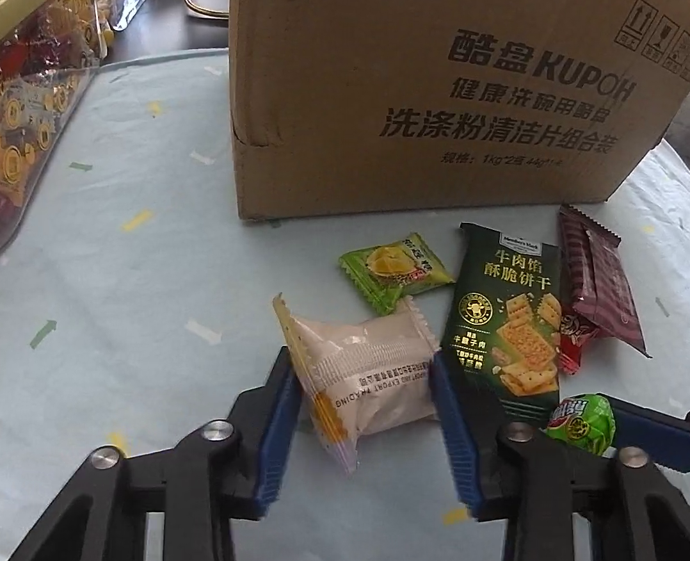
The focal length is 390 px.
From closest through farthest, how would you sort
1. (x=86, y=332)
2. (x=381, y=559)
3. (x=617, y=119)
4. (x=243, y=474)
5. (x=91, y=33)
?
(x=243, y=474) < (x=381, y=559) < (x=86, y=332) < (x=617, y=119) < (x=91, y=33)

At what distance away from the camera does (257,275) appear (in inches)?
6.03

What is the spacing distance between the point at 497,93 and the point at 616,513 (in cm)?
13.8

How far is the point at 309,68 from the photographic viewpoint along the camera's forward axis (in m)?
0.11

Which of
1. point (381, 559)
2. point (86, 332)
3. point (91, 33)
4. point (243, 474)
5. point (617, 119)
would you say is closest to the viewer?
point (243, 474)

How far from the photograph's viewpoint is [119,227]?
15.4 centimetres

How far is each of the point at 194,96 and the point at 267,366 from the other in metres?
0.18

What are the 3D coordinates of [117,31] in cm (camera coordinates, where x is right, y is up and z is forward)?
(-22.5, 23.3, 27.6)

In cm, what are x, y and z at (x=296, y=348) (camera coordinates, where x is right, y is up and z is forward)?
(-1.4, -1.9, 10.9)

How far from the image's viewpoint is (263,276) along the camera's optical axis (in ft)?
0.50

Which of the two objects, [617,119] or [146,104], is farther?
[146,104]

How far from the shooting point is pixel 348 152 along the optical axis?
142 mm

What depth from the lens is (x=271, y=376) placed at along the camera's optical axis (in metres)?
0.11

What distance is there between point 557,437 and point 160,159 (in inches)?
8.34

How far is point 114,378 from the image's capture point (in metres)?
0.12

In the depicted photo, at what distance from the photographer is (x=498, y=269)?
0.516 feet

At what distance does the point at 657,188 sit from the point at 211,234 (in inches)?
13.59

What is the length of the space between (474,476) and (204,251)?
0.13 metres

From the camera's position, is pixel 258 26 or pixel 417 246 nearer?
pixel 258 26

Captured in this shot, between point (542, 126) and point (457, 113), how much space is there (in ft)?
0.15

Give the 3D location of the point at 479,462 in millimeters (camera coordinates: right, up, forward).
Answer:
(28, -39, 73)

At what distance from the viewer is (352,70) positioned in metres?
0.11

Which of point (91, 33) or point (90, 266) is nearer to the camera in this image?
point (90, 266)
